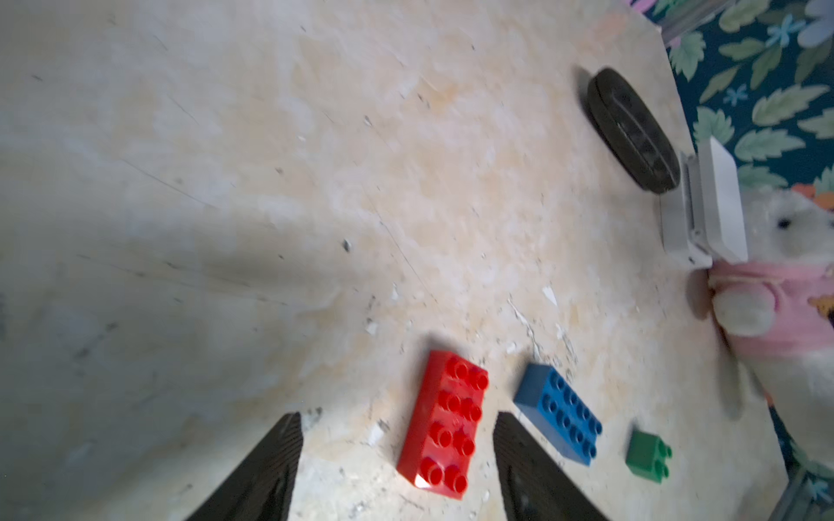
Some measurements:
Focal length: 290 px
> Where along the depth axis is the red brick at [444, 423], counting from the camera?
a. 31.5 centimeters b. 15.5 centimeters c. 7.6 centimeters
b. 15.5 centimeters
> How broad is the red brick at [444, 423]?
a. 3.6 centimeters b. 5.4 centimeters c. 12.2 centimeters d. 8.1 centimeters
a. 3.6 centimeters
